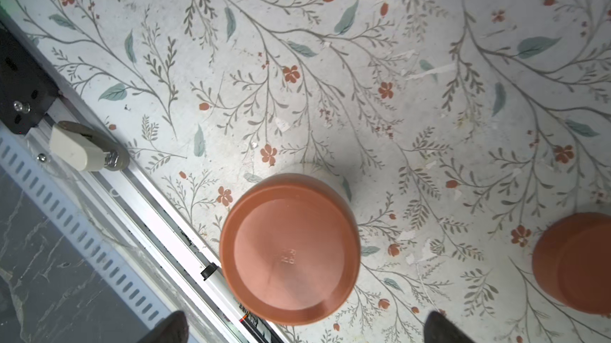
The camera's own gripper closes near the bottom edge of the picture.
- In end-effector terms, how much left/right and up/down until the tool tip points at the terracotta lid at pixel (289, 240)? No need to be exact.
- left 1 centimetre; up 1 centimetre
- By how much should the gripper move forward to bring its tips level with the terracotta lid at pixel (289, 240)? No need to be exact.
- 4 centimetres
